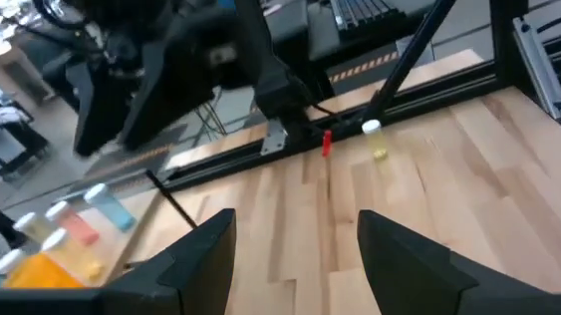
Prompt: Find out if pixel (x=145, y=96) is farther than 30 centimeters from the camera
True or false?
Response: False

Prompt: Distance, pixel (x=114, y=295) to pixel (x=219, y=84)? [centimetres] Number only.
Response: 22.7

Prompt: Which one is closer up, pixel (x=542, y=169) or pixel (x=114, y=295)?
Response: pixel (x=114, y=295)

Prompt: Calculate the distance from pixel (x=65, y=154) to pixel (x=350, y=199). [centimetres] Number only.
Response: 506.9

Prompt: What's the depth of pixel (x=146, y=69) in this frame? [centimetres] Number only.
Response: 21.8

